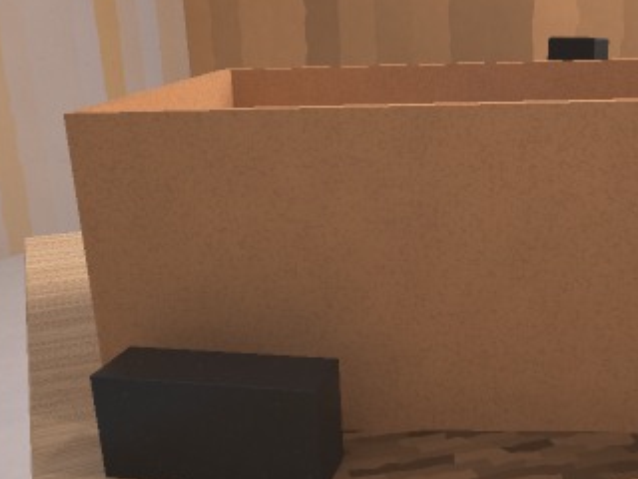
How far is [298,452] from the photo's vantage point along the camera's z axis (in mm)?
500

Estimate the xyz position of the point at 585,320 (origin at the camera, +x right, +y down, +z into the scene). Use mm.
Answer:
(172, 52, 545)

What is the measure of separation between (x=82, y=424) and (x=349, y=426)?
0.643 ft

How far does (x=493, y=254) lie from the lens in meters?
0.54

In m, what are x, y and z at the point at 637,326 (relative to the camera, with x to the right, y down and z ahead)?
(0.206, 0.055, 0.541)

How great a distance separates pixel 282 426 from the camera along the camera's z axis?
1.637ft

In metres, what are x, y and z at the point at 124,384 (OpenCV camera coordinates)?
(-0.117, 0.087, 0.523)

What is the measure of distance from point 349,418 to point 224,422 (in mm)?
110

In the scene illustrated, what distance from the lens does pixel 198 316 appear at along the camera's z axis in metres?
0.58

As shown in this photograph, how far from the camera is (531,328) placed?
0.55m

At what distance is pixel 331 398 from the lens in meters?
0.52

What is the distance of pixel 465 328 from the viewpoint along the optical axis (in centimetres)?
55.9

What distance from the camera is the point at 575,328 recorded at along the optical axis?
548 mm

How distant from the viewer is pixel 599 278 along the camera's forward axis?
537 millimetres
